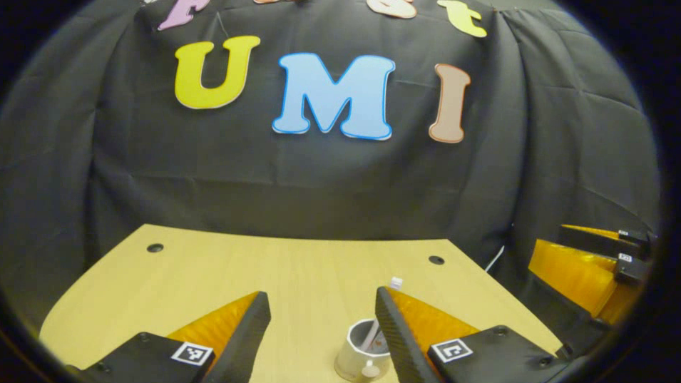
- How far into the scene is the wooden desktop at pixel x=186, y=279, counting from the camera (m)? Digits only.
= 0.421
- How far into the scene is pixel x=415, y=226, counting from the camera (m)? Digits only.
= 0.798
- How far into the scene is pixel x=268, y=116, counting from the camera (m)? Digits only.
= 0.607
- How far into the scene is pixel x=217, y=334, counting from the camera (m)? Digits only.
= 0.069
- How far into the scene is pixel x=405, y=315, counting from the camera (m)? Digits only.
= 0.096
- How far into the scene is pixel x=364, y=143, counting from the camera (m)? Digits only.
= 0.678
